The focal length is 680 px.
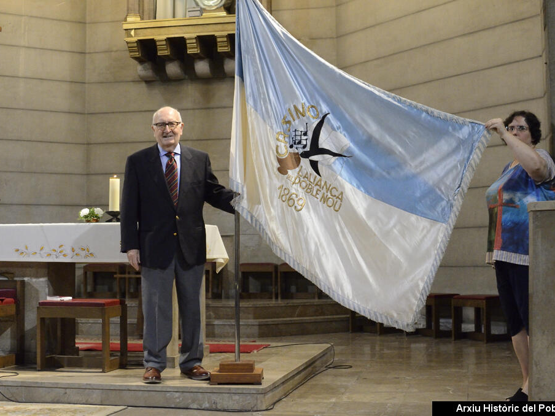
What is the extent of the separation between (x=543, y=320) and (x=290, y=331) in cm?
450

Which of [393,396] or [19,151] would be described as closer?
[393,396]

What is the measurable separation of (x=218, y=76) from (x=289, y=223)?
213 inches

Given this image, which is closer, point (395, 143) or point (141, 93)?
point (395, 143)

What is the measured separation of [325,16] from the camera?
8787mm

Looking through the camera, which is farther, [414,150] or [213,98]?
[213,98]

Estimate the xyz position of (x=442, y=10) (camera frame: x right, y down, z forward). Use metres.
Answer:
(1.85, -2.21, 7.67)

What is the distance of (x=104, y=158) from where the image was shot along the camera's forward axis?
29.8 feet

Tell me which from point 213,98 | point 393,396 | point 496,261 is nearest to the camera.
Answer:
point 496,261

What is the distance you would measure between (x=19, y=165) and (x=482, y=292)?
5832 mm

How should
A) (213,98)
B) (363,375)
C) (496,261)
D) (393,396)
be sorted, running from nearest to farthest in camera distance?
(496,261)
(393,396)
(363,375)
(213,98)

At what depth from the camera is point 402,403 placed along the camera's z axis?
3.97 meters

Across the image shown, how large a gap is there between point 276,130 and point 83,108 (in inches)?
230

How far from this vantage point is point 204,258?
13.8ft

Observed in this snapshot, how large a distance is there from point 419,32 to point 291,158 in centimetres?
461

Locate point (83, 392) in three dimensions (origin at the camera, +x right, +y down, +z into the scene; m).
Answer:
(-1.15, 1.09, 4.03)

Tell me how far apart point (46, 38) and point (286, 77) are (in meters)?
5.99

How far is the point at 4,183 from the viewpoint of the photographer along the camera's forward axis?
28.2 ft

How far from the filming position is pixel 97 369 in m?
4.61

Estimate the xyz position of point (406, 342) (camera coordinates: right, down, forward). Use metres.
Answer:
(1.29, 1.34, 6.82)

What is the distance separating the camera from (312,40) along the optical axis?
28.8 ft

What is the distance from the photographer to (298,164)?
153 inches

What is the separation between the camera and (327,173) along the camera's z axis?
383cm
